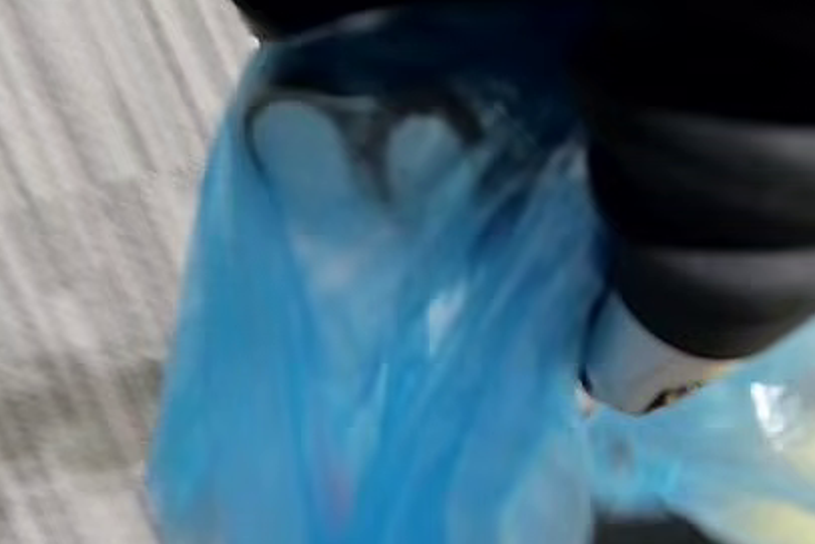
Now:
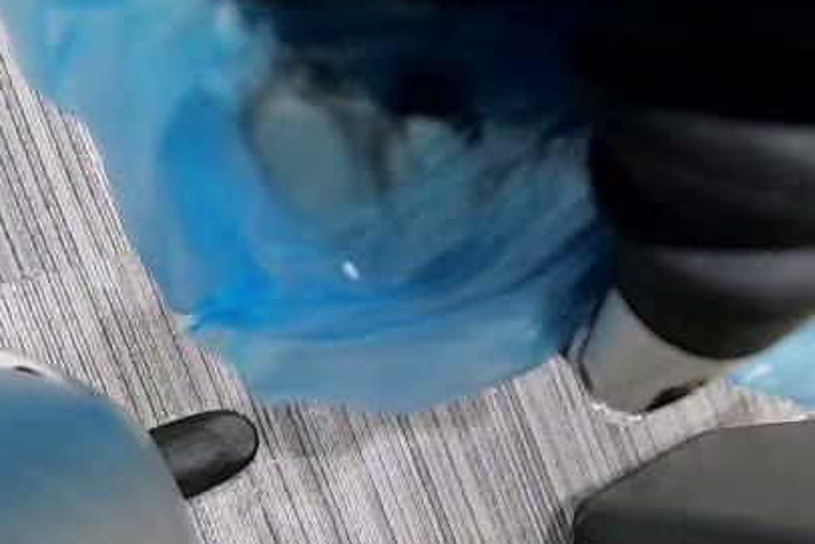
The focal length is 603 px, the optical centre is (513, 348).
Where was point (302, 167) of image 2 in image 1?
moved
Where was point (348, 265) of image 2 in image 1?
moved
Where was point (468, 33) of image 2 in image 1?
on the gripper
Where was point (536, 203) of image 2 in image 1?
moved
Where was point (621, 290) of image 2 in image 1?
on the gripper
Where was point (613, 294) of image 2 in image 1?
on the gripper
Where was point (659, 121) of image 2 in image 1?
on the gripper
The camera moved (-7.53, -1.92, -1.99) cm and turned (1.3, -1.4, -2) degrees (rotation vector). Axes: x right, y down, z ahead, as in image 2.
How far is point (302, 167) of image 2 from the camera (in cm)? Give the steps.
In image 1: it moved, so can't triangulate
Estimated depth ≈ 8.0 cm
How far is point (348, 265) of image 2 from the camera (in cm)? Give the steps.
In image 1: it moved, so can't triangulate
Estimated depth ≈ 8.8 cm
